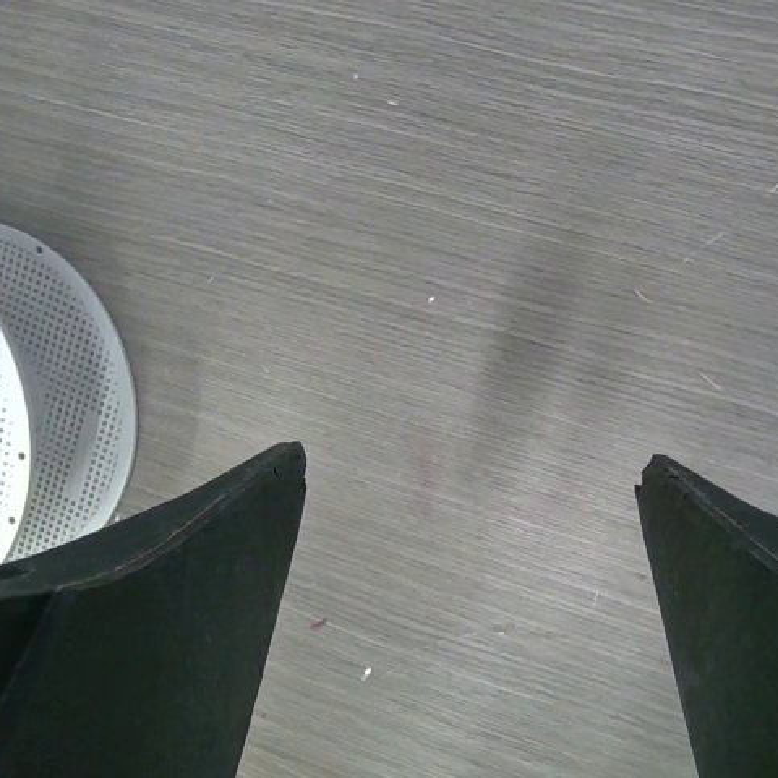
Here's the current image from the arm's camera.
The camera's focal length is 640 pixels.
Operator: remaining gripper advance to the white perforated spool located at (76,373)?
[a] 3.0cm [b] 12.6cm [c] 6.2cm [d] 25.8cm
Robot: [b]
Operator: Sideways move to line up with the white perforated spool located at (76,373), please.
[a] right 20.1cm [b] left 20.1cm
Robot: [b]
